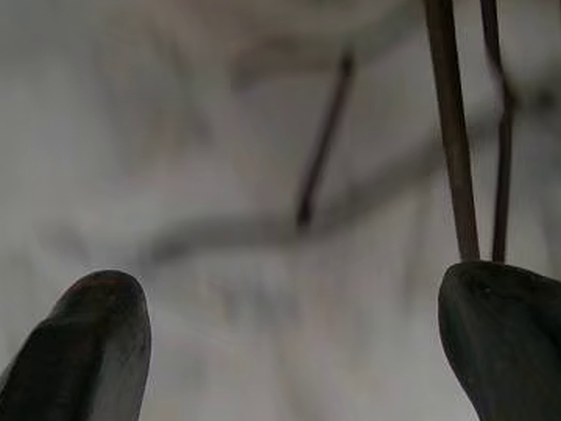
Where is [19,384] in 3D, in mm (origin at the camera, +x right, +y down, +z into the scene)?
(-27, 18, 63)

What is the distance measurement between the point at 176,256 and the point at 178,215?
0.070 meters

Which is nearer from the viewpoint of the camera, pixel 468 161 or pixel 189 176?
pixel 468 161

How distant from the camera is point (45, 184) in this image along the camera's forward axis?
920mm

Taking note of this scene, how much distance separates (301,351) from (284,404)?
0.253 ft

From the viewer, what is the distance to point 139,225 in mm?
902

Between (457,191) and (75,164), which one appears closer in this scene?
(457,191)

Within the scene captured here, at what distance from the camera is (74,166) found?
3.108ft

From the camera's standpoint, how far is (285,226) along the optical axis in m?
0.944

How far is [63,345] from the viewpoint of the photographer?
0.069 metres

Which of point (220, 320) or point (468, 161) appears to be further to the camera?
point (220, 320)

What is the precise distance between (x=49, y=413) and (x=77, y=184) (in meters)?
0.915

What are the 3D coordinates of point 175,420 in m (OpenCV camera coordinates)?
(-0.129, 0.255, 0.750)

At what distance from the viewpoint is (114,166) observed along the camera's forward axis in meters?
0.959

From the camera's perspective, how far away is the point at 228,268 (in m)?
0.884

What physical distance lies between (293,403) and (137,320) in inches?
28.95

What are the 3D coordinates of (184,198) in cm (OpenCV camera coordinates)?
(-14.6, -1.7, 94.4)

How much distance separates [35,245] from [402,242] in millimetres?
535

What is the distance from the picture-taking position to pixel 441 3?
517 millimetres

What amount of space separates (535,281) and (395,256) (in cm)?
87.1

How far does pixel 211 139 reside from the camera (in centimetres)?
102.8
